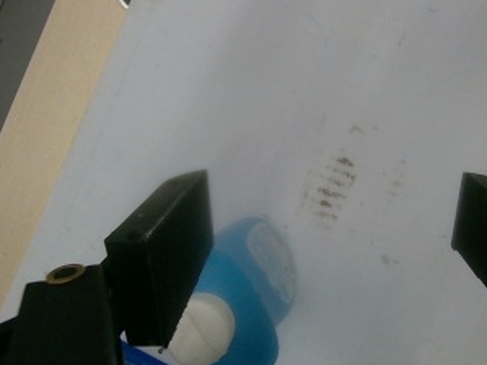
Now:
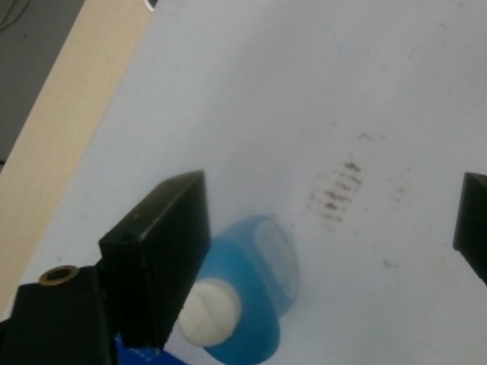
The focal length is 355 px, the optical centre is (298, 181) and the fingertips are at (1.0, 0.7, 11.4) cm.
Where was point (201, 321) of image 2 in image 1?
[191, 343]
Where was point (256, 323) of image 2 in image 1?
[252, 336]
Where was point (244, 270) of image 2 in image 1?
[237, 280]
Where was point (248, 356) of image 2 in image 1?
out of view
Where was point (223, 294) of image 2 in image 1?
[215, 310]
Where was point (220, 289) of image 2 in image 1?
[211, 304]
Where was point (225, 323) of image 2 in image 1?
[218, 341]
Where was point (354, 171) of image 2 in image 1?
[347, 166]
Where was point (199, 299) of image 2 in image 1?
[188, 319]
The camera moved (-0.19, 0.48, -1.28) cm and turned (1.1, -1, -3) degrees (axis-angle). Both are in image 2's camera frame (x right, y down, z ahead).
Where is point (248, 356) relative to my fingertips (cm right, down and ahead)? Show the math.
In image 1: out of view, so can't triangulate
Estimated depth: about 20.4 cm
Right of the camera = (x - centre x) * depth / focal length = (248 - 298) * 20.4 / 355 = -2.9 cm
Down from the camera = (y - centre y) * depth / focal length = (356 - 181) * 20.4 / 355 = 10.1 cm
Offset = (right, down, depth) - fingertips = (-2.9, 10.1, 20.4) - (1.0, 0.7, 11.4) = (-3.9, 9.4, 9.0) cm
Between the fingers? no
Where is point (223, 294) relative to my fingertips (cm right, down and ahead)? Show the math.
In image 1: (215, 310)
Lens distortion: small
With the camera's turn undone = (215, 310) rotated by (-1.1, 1, 3) degrees = (214, 313)
Shift in y = 313 - 294 = 19 px
Pixels from centre = 313 - 181 = 132 px
Depth = (focal length * move down - pixels from centre * move ahead) / shift = (355 * 0.48 - 132 * (-1.28)) / 19 = (170.4 - (-168.96)) / 19 = 339.36 / 19 = 17.9 cm
Right of the camera = (x - centre x) * depth / focal length = (223 - 298) * 17.9 / 355 = -3.8 cm
Down from the camera = (y - centre y) * depth / focal length = (294 - 181) * 17.9 / 355 = 5.7 cm
Offset = (right, down, depth) - fingertips = (-3.8, 5.7, 17.9) - (1.0, 0.7, 11.4) = (-4.8, 5.0, 6.5) cm
Between the fingers? no
